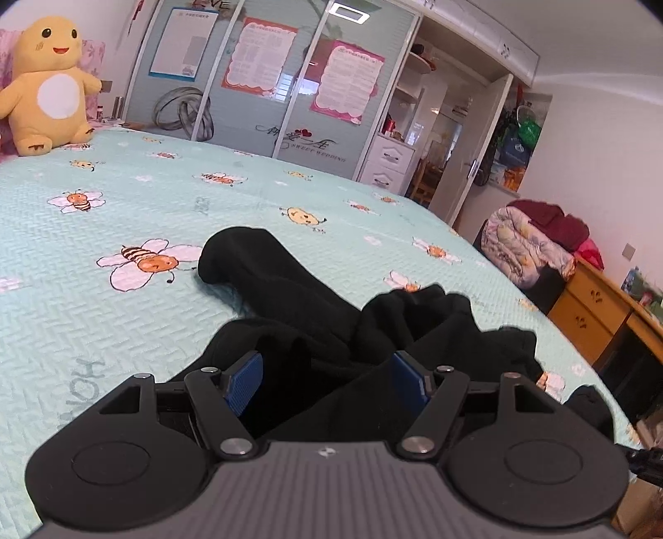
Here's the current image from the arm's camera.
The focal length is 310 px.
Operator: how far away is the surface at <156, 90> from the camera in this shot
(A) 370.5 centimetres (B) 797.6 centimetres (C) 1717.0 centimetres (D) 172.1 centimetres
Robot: D
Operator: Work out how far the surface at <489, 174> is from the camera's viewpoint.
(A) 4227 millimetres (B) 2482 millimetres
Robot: B
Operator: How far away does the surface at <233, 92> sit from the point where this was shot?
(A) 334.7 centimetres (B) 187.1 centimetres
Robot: B
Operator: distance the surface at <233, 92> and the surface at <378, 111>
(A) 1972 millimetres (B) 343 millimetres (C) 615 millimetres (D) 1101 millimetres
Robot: D
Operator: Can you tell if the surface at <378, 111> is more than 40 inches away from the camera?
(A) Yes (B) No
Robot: A
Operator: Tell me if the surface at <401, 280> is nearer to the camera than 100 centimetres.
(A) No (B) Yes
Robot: B
